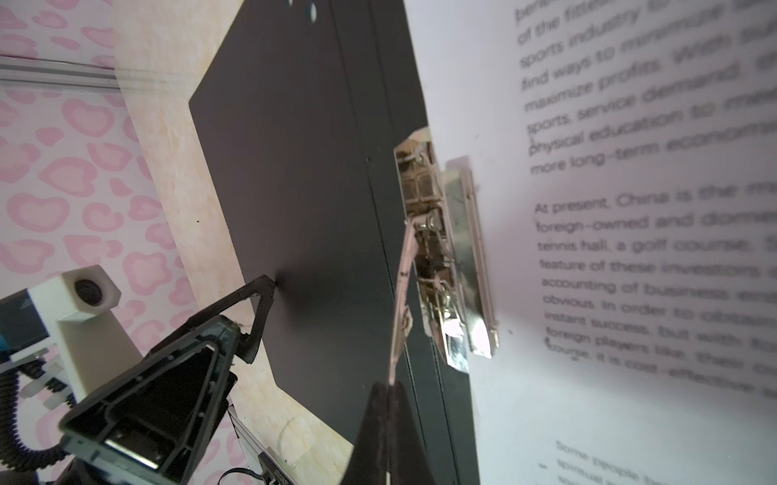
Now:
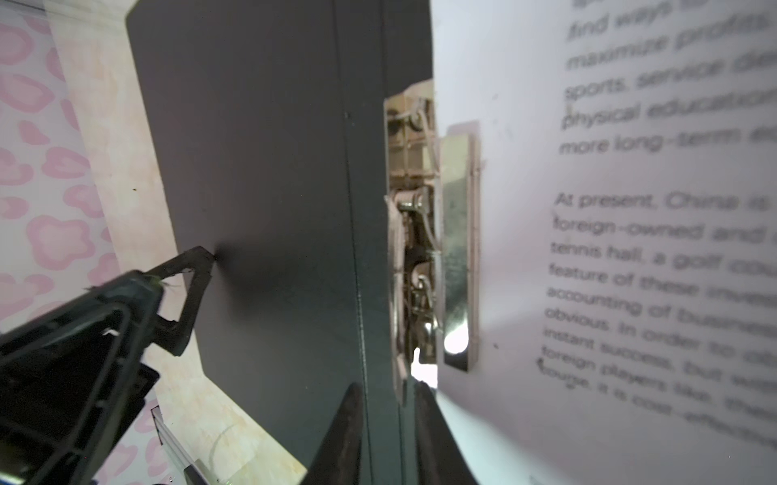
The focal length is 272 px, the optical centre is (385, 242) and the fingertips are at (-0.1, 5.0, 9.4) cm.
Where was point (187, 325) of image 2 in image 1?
[256, 338]
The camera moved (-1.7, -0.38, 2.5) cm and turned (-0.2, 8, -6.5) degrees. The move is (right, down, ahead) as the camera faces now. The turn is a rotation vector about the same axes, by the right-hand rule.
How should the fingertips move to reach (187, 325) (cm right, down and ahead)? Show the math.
In image 1: (256, 338)
Lens distortion: small, but non-square pixels can throw off triangulation
Estimated depth: about 20.2 cm
Right of the camera: about -14.8 cm
Down from the camera: about 5.8 cm
From the fingertips = (right, down, depth) - fingertips = (-14.8, 5.8, 20.2) - (-0.1, 5.0, 9.4) = (-14.7, 0.8, 10.8) cm
Would closing now pinch that exact spot? no
